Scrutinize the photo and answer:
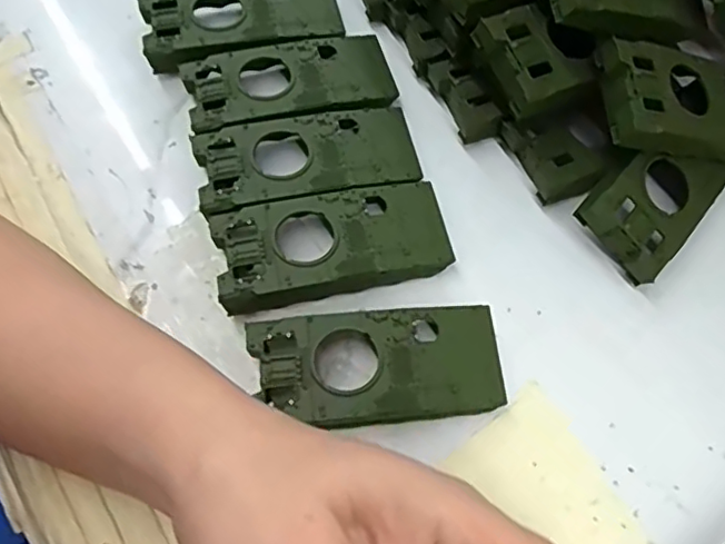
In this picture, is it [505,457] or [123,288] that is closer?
[505,457]

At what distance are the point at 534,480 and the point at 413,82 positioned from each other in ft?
0.692

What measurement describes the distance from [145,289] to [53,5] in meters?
0.195

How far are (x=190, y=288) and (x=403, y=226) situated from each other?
0.335ft

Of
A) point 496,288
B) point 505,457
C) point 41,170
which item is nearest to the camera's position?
point 505,457

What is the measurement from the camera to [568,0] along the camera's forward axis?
261mm

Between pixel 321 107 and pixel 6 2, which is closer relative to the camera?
pixel 321 107

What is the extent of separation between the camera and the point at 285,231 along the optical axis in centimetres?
31.4

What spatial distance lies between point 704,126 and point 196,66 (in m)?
0.248

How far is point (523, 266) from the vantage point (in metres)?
0.302

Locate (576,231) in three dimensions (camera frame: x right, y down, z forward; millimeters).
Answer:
(106, -20, 308)

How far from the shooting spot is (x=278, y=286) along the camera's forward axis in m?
0.279

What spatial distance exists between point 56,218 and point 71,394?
13.5 centimetres

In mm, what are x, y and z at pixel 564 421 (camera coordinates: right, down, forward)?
(87, 64, 269)

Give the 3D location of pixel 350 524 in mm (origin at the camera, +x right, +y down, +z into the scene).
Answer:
(-3, 64, 164)

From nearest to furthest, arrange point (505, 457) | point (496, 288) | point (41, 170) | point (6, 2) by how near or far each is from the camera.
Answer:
point (505, 457), point (496, 288), point (41, 170), point (6, 2)

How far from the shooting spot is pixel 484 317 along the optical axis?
0.915 ft

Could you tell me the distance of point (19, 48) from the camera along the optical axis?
0.364 meters

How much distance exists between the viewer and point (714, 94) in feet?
0.946

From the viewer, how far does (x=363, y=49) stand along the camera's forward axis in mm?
350

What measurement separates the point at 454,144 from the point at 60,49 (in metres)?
0.225

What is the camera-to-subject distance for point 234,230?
0.958ft
